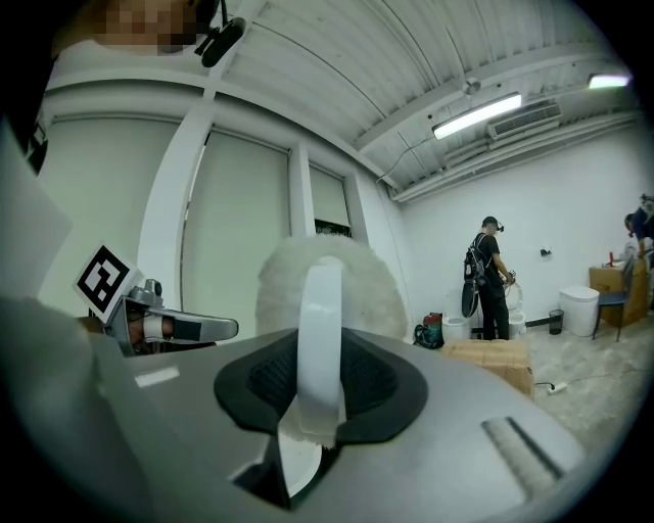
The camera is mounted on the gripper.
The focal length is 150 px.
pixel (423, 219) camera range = 8.3 feet
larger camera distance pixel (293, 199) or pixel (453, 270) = pixel (453, 270)
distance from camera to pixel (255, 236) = 3.7 feet
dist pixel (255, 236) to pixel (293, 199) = 1.6 feet
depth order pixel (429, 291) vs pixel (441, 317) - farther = pixel (429, 291)
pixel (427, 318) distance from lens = 7.3 feet
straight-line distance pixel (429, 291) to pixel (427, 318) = 1.5 feet
